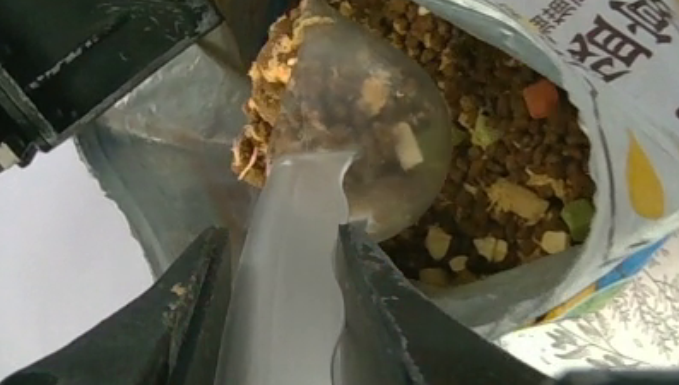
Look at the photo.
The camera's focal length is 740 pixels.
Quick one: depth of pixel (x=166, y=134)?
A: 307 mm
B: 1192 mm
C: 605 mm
A
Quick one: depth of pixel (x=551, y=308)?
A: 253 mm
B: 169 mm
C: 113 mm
B
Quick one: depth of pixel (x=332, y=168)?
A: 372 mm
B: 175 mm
B
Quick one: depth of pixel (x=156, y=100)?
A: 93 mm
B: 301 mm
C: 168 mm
B
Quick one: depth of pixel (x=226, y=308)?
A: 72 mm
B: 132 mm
B
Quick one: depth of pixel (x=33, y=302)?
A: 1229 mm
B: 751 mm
B
